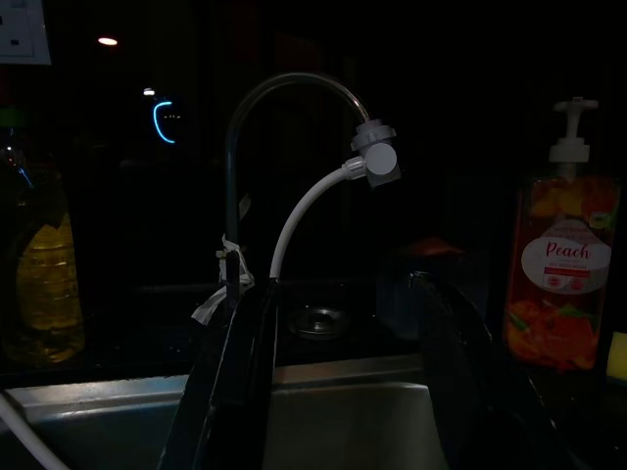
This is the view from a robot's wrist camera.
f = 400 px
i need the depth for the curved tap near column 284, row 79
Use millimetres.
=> 402 mm
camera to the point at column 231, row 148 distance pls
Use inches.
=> 17.4 in
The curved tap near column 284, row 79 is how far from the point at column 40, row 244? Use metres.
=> 0.320 m
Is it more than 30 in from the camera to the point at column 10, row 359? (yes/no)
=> No
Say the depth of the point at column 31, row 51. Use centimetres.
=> 44.3 cm
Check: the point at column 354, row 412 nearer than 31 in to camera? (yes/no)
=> Yes
